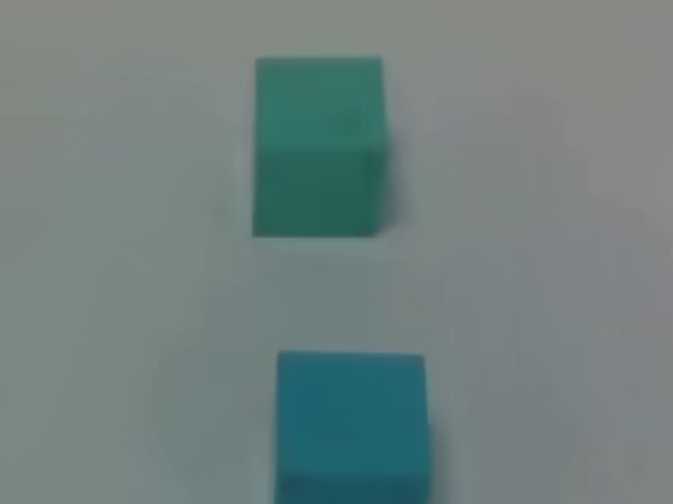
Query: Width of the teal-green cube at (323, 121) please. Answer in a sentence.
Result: I'd estimate 4.0cm.
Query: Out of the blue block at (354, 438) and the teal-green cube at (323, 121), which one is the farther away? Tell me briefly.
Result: Farther: the teal-green cube
